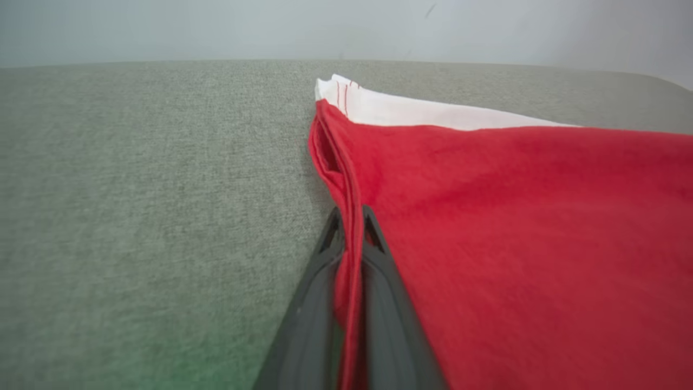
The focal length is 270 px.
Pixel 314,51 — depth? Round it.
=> 31 centimeters
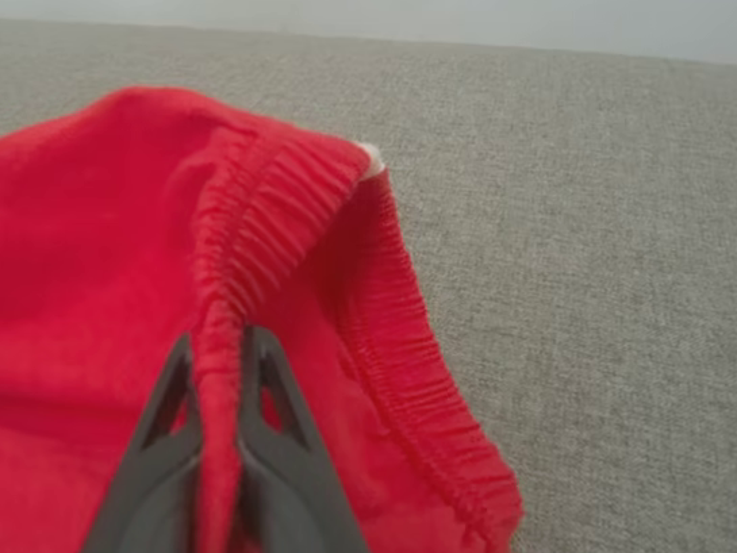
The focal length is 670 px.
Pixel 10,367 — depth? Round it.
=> 14 centimeters
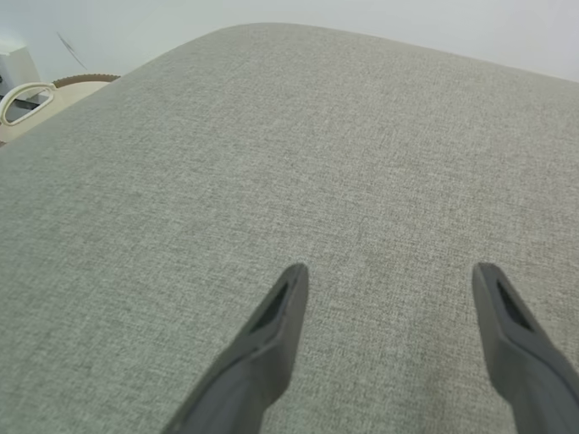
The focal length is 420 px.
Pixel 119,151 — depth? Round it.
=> 24 centimeters
